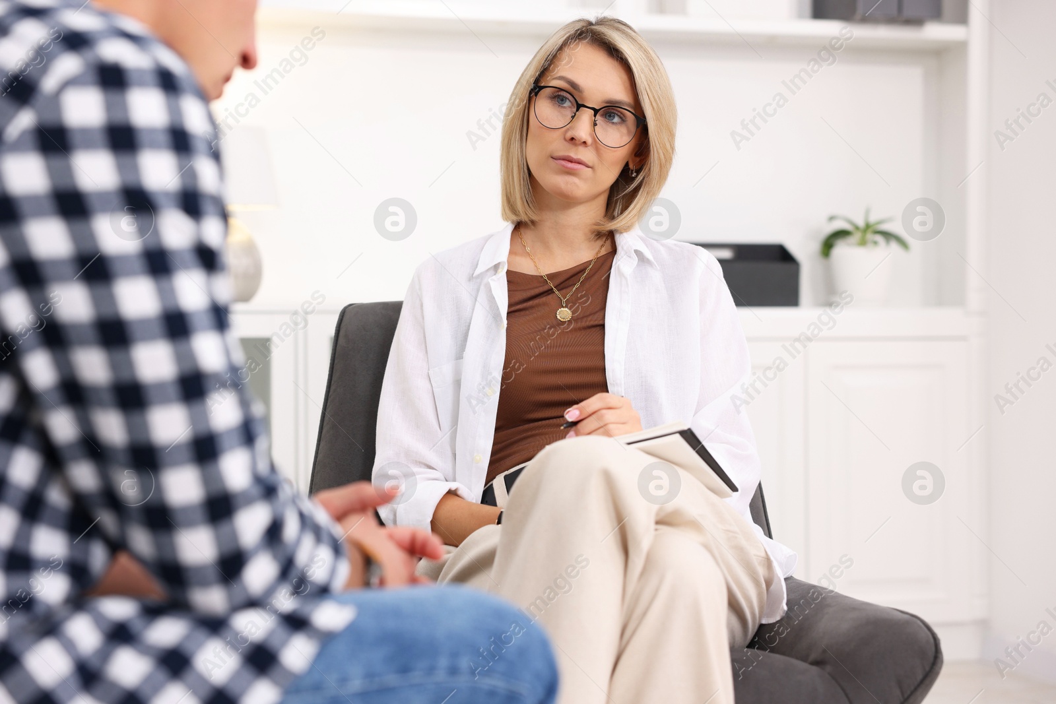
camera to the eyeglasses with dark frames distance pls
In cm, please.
Along the camera's viewing axis, the eyeglasses with dark frames is 174 centimeters out.
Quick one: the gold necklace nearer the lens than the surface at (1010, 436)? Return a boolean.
true
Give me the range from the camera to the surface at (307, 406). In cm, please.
The camera sees the surface at (307, 406) at a depth of 212 centimeters.
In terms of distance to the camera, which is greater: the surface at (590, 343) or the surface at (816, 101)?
Given the surface at (590, 343) and the surface at (816, 101), the farther one from the lens is the surface at (816, 101).
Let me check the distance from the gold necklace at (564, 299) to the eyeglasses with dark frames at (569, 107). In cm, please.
Measured in 3D, the distance from the gold necklace at (564, 299) to the eyeglasses with dark frames at (569, 107) is 24 centimeters.
